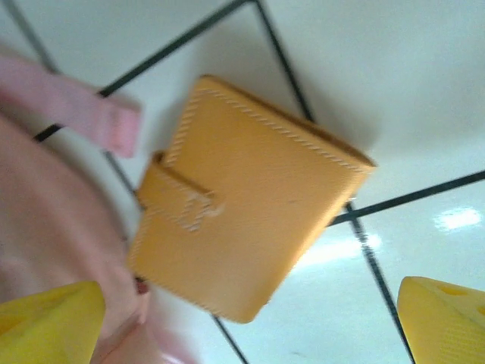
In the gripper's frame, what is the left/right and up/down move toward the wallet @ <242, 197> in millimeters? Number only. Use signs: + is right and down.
[-2, -14]
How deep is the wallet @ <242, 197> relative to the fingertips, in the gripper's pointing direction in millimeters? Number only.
38
